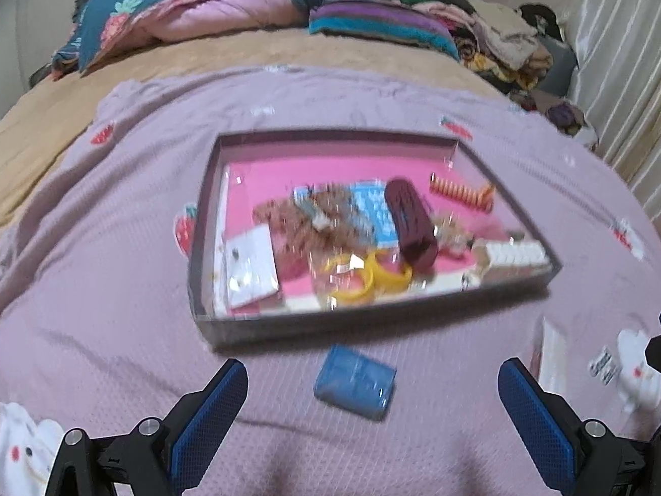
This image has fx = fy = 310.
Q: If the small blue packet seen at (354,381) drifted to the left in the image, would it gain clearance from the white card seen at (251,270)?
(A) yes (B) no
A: (B) no
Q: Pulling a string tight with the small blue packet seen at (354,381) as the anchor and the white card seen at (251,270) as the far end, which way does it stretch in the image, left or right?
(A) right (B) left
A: (B) left
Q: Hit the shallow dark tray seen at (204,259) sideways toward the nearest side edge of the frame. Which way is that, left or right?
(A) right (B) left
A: (B) left
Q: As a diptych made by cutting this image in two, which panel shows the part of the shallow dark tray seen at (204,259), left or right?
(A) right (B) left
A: (B) left
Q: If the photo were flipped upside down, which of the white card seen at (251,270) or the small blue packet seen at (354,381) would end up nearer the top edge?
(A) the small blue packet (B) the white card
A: (A) the small blue packet
